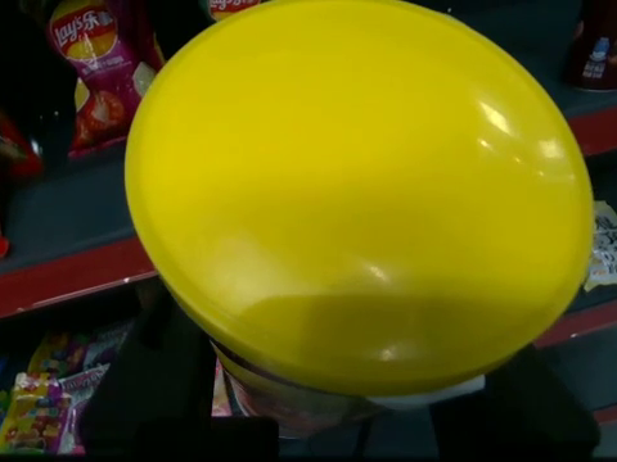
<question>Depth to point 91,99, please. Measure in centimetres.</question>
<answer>approximately 47.1 centimetres</answer>
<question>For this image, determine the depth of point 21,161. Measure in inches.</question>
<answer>approximately 19.4 inches</answer>
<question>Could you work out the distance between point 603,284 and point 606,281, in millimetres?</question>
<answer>approximately 6 millimetres</answer>
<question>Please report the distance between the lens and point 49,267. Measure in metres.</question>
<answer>approximately 0.371 metres</answer>
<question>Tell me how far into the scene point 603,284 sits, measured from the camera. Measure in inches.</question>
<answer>approximately 30.0 inches</answer>
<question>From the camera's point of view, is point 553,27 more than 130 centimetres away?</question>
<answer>nope</answer>
